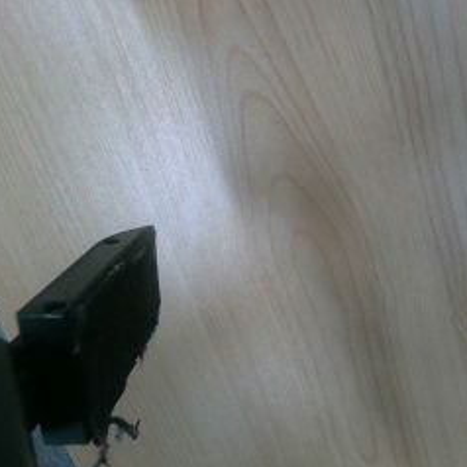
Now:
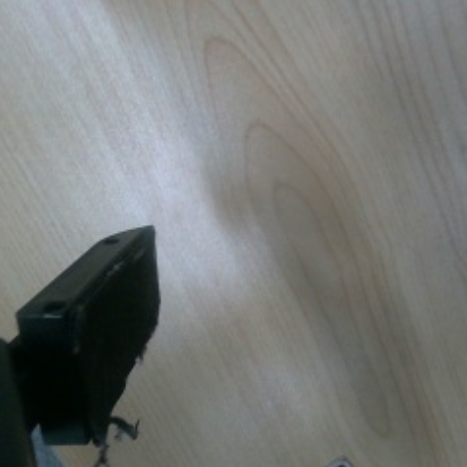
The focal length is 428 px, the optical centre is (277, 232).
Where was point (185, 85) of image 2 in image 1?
[205, 86]
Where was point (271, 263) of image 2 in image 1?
[275, 262]
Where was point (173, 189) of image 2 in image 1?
[186, 185]
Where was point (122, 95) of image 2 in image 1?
[144, 91]
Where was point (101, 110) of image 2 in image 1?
[122, 105]
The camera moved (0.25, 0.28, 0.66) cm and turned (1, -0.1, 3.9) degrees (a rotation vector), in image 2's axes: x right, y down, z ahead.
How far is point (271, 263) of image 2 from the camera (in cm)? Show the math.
Match in image 1: (275, 262)
Lens distortion: small
With the camera's turn undone = (275, 262) rotated by (-1, 0.1, -3.9) degrees = (278, 270)
Disparity in x = 278 − 271 = 7 px, too small to triangulate
Estimated depth ≈ 15.1 cm
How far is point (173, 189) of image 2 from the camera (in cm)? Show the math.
Match in image 1: (186, 185)
Lens distortion: small
With the camera's turn undone = (186, 185) rotated by (-1, 0.1, -3.9) degrees = (184, 199)
Disparity in x = 184 − 173 = 11 px
Pixels from centre = 184 − 277 = -93 px
Depth = (focal length × move right − pixels from centre × move ahead) / disparity = (428 × 0.25 − (-93) × 0.66) / 11 = (107 − (-61.38)) / 11 = 168.38 / 11 = 15.3 cm
